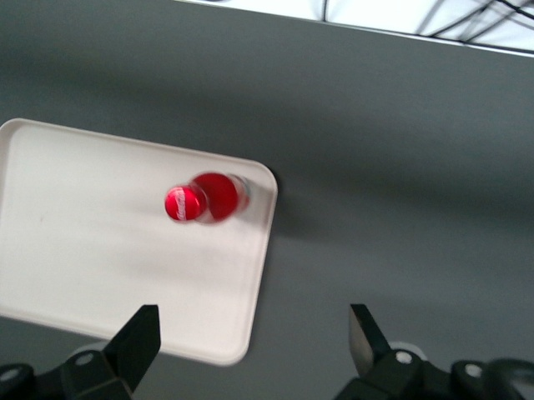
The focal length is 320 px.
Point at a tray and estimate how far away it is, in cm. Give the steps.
Pixel: (93, 250)
Endpoints: (105, 338), (142, 141)
Apparent span = √((142 − 105)² + (338 − 141)²) = 200 px
Physical span ≈ 27.5 cm
Distance from the camera = focal length × physical span / apparent span = 320 × 27.5 / 200 = 44.0 cm
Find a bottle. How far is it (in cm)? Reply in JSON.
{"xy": [214, 196], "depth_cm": 28.5}
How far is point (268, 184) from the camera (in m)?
0.413
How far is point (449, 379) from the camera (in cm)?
9.2
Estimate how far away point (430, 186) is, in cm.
40.3
